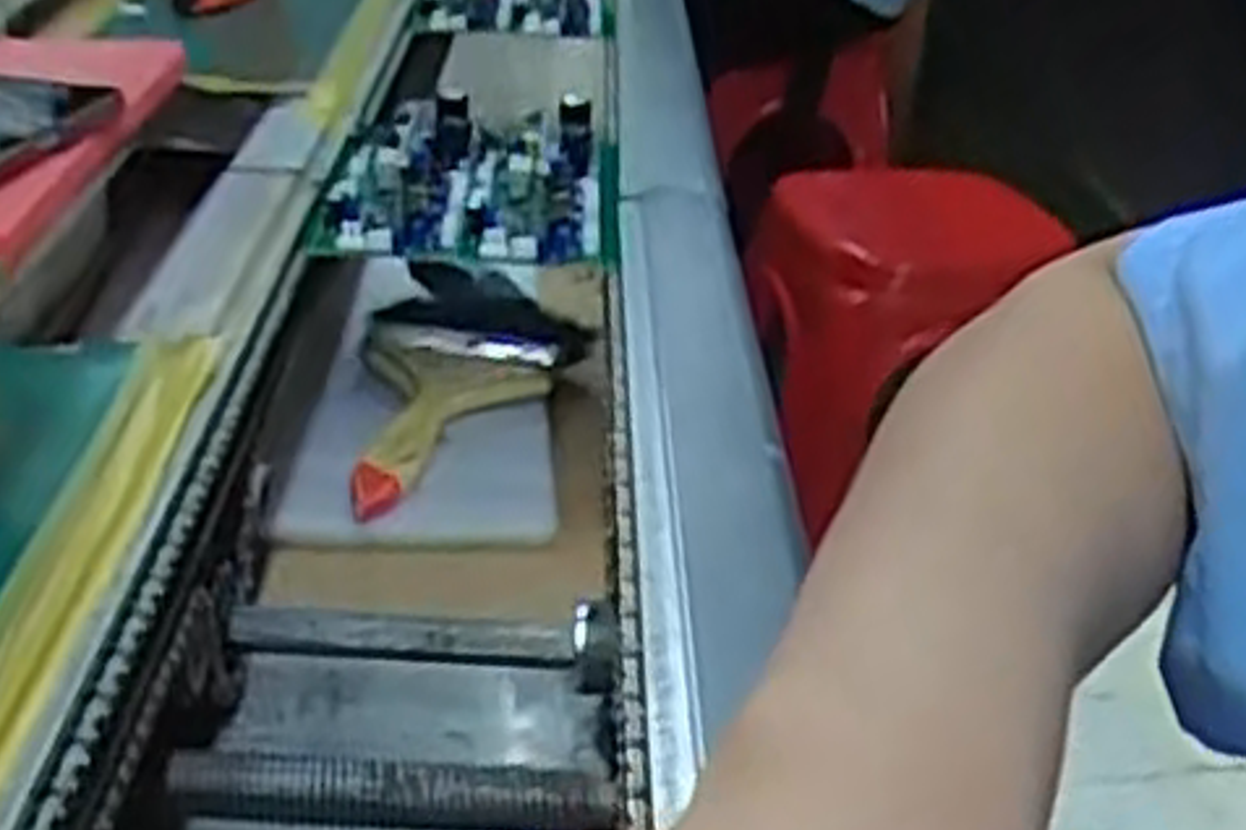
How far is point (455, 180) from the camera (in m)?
0.723
